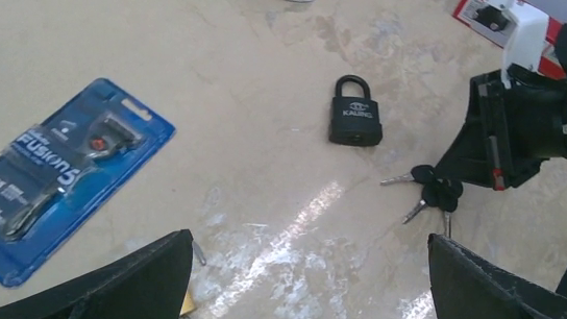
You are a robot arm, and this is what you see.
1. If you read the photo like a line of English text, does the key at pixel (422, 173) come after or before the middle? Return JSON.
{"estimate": "after"}
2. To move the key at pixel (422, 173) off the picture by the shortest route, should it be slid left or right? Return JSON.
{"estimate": "right"}
